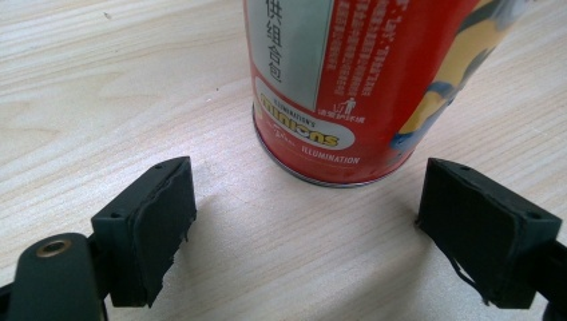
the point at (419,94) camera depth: 0.066 metres
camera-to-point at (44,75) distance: 0.136 metres
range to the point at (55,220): 0.105 metres
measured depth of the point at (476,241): 0.071 metres
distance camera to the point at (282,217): 0.107 metres
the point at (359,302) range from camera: 0.094 metres
